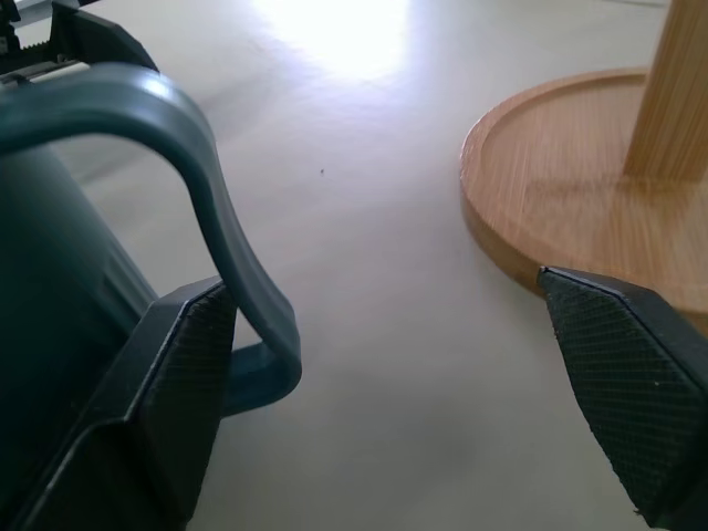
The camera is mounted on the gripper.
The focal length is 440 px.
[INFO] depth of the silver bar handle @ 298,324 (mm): Can't see any silver bar handle.
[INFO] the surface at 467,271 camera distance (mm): 143
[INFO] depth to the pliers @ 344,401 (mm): Can't see any pliers.
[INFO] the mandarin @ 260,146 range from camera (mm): Not in frame.
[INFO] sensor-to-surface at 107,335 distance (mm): 75
